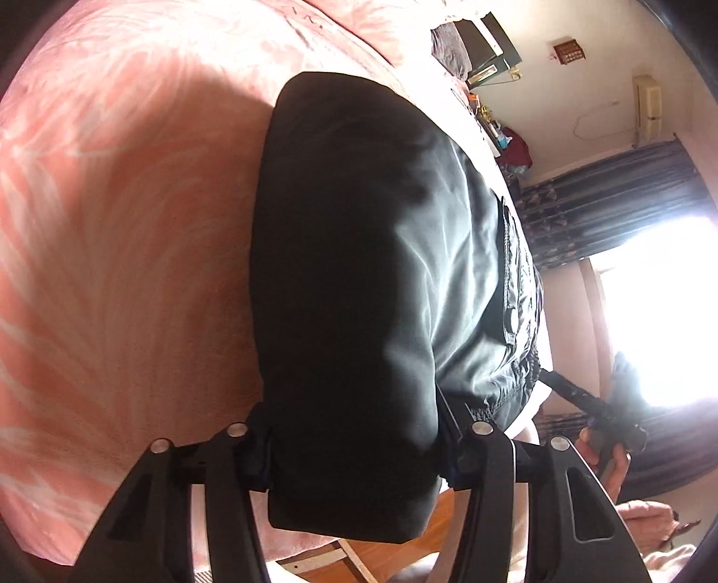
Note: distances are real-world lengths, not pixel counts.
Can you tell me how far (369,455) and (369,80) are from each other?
0.662 ft

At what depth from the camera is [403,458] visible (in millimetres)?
77

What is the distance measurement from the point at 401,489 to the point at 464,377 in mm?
108

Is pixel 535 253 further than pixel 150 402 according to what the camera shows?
Yes

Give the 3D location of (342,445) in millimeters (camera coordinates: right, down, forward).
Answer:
(-5, 43, 77)

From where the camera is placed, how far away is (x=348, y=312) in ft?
0.293

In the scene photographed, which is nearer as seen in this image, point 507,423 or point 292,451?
point 292,451

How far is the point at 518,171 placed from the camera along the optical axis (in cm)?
192.8

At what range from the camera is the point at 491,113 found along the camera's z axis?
167.1 cm

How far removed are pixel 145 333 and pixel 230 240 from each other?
61 mm

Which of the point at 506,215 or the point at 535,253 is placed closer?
the point at 506,215

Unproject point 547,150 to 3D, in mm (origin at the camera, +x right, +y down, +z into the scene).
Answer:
(1902, -1558, 1960)

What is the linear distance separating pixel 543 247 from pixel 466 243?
282.6cm

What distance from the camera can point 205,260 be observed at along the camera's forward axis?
0.363 ft

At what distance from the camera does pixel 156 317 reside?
90 mm

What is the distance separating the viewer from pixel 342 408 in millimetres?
81

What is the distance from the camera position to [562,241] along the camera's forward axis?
2109mm
